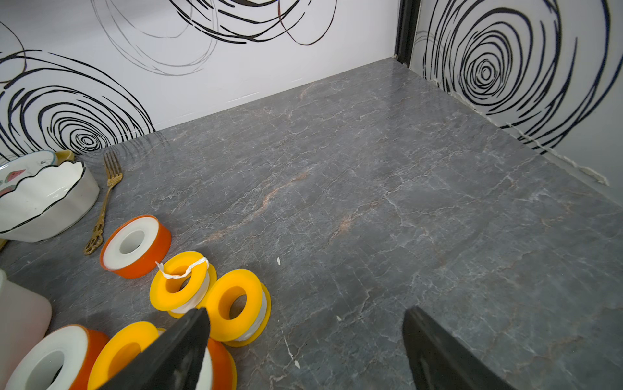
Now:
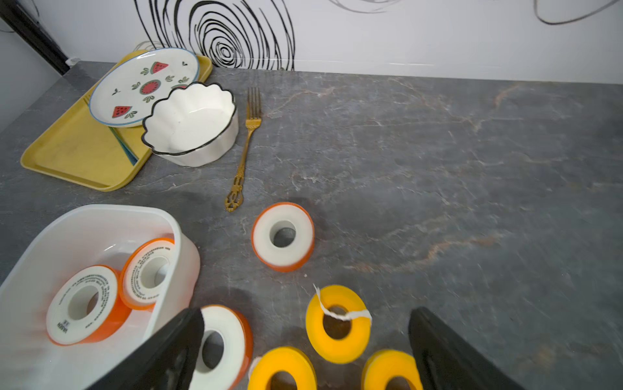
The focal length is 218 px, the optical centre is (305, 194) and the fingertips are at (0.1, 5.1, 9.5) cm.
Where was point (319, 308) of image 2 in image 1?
[163, 277]
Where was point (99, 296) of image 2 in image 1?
out of view
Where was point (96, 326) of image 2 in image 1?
out of view
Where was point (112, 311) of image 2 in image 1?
out of view
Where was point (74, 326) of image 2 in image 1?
out of view
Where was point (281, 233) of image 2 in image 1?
[133, 243]
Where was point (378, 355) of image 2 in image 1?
[216, 282]
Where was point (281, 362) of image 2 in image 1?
[127, 337]
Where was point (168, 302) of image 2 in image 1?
out of view
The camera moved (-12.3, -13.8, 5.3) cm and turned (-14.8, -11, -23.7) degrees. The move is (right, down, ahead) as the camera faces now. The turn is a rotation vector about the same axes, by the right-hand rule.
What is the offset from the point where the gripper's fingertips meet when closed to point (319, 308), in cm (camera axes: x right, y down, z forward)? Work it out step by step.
Match in image 1: (163, 277)
Lens distortion: small
Without the rotation = (163, 277) rotated by (14.8, 11, 23.7) degrees = (211, 166)
Disparity in y = 166 − 308 = -142 px
Pixels from centre = 166 − 194 = -28 px
Depth = (focal length × move down − pixels from centre × move ahead) / disparity = (218 × (-13.8) − (-28) × 5.3) / (-142) = (-3008.4 − (-148.4)) / (-142) = -2860 / (-142) = 20.1 cm
Right of the camera ≈ 1.4 cm
Down from the camera ≈ 9.9 cm
From the fingertips = (right, down, depth) − fingertips = (1.4, 9.9, 20.1) − (0.1, 5.1, 9.5) = (1.3, 4.8, 10.6) cm
If I closed now, would that point be between the fingertips? no
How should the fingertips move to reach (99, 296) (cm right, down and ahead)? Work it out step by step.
Match in image 1: out of view, so can't triangulate
Estimated depth ≈ 22.4 cm
Right of the camera ≈ -21.2 cm
Down from the camera ≈ 9.8 cm
From the fingertips = (right, down, depth) − fingertips = (-21.2, 9.8, 22.4) − (0.1, 5.1, 9.5) = (-21.3, 4.7, 12.9) cm
If I closed now, would that point be between the fingertips? no
